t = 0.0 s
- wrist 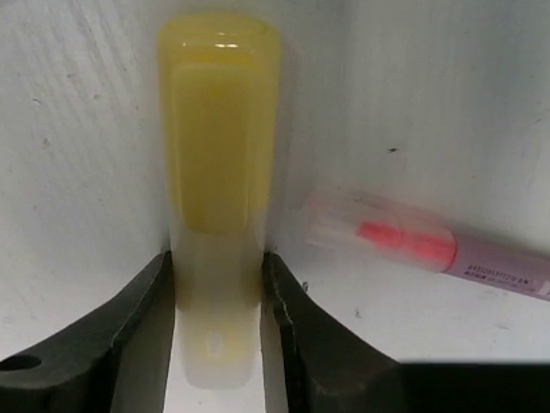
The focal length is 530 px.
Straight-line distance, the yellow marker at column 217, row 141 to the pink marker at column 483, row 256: 8.1 cm.
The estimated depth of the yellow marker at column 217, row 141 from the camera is 10.7 cm.
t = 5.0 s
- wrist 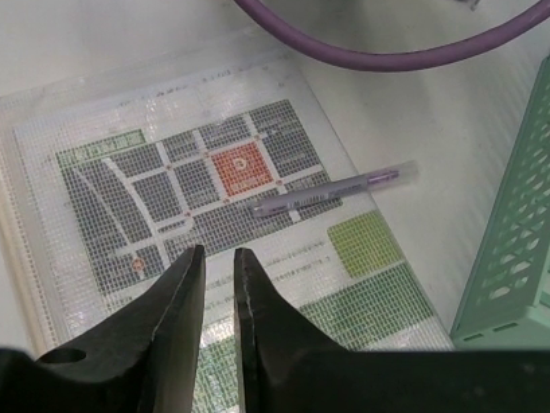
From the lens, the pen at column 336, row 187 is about 36.2 cm away.
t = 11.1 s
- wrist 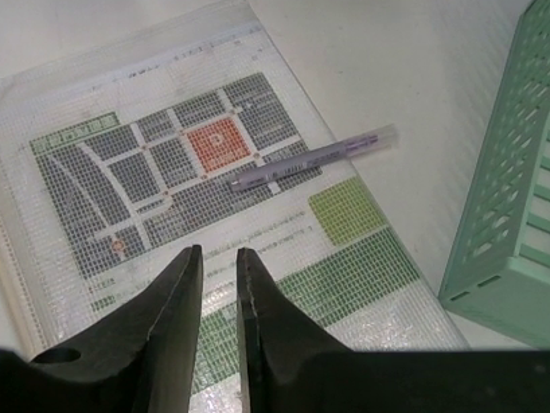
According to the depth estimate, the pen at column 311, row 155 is 35.1 cm from the camera.
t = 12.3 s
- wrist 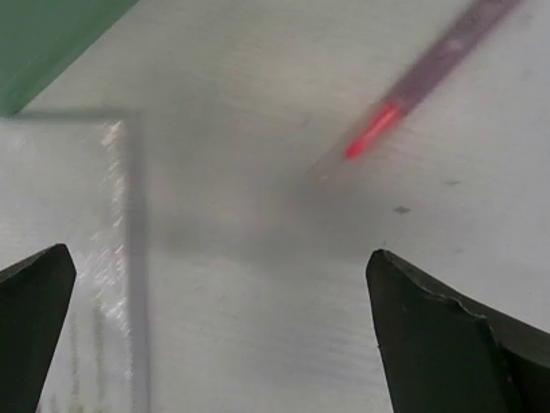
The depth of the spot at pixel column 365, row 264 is 21.4 cm.
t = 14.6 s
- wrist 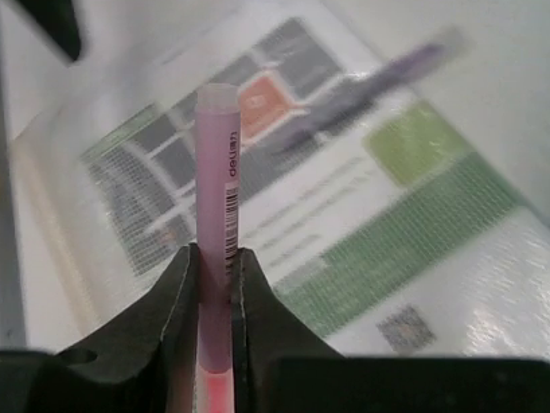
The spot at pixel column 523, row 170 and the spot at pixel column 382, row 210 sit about 7.0 cm from each other.
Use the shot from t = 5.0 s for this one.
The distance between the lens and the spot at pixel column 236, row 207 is 35.2 cm.
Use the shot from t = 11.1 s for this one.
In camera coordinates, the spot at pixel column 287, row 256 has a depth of 33.3 cm.
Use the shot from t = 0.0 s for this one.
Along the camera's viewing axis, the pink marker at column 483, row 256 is 14.4 cm out.
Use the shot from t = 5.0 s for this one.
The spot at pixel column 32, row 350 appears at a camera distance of 30.1 cm.
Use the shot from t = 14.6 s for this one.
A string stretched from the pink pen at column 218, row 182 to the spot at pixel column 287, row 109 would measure 18.6 cm.
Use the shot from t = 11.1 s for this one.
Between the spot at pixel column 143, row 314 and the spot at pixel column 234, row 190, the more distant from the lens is the spot at pixel column 234, row 190.
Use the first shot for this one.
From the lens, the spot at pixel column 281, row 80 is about 11.1 cm away.
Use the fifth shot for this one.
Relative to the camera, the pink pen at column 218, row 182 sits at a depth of 13.8 cm.
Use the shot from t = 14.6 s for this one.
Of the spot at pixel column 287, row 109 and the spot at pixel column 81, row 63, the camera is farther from the spot at pixel column 81, row 63.
